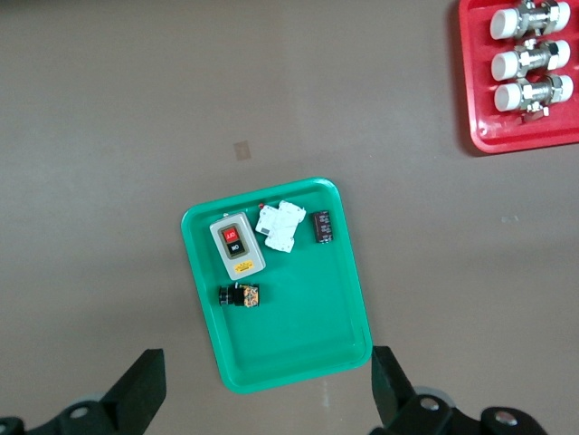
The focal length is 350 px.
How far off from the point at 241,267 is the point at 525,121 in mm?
534

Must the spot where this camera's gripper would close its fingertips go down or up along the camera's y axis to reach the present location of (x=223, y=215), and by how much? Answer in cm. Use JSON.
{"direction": "up", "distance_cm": 7.3}

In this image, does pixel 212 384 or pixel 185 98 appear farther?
pixel 212 384

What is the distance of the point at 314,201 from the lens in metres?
0.591

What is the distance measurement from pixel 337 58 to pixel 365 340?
1.548ft

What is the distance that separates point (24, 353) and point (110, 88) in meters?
0.484

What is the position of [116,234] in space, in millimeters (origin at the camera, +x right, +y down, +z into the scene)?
(-300, 22, 593)

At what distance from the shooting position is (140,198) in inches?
23.14

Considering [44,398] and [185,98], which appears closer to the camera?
[185,98]

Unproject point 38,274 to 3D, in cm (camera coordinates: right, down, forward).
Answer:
(-43.7, 9.1, 59.7)

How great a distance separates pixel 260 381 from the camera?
60.0 centimetres

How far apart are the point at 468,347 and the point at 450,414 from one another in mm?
619

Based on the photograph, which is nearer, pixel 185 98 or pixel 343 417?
pixel 185 98

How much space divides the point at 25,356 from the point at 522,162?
92.8 cm

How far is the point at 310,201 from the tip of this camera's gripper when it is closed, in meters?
0.439

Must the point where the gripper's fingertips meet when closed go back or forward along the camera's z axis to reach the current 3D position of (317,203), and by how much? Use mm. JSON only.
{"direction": "forward", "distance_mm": 427}

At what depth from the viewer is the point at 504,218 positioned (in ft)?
1.986

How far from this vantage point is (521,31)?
53.6 cm

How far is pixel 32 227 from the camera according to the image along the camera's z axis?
589mm

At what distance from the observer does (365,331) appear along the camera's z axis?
0.593m

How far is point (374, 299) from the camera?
615 mm

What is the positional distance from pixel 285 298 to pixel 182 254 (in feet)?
0.633

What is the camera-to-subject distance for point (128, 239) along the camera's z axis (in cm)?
59.5

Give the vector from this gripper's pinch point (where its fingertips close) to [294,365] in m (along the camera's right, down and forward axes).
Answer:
(0.014, 0.190, 0.449)

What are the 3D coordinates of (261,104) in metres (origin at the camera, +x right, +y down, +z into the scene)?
(-0.050, -0.192, 0.576)
